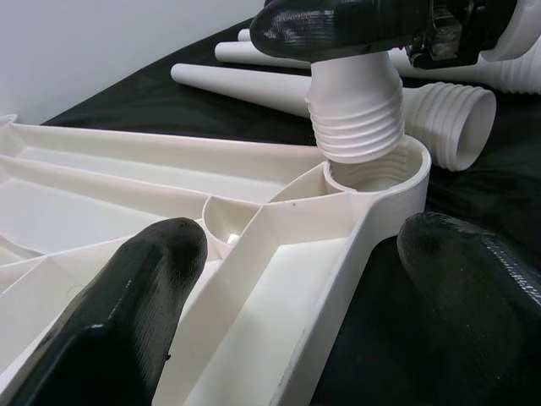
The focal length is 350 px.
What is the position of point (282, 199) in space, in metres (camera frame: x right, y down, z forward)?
(0.005, -0.002, 0.172)

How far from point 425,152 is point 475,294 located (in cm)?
10.8

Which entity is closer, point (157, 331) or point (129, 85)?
point (157, 331)

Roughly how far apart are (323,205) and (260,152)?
7.6cm

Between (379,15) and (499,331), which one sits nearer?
(499,331)

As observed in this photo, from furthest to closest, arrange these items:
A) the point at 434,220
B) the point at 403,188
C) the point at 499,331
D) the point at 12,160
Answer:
the point at 12,160 → the point at 403,188 → the point at 434,220 → the point at 499,331

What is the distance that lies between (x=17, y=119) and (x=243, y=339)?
473mm

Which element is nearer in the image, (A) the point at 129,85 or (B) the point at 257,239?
(B) the point at 257,239

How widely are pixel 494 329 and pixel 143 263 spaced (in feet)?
0.229

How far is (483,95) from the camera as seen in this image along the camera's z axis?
17.4 centimetres

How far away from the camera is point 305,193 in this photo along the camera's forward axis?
0.179 m

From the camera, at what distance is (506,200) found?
18.7 centimetres

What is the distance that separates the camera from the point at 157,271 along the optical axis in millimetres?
71

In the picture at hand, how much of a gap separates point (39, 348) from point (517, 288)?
84 millimetres

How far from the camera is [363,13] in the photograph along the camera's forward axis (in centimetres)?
10.4

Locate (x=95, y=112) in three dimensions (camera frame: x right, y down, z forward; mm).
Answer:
(-255, -128, 489)

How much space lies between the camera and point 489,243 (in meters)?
0.071

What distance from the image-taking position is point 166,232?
0.276 feet

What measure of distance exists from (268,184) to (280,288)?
86 millimetres

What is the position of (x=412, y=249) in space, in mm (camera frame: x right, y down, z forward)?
(38, 13, 95)

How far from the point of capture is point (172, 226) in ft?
0.296

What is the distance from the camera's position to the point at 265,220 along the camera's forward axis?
167 millimetres

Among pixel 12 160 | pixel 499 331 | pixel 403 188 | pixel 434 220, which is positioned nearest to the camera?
pixel 499 331
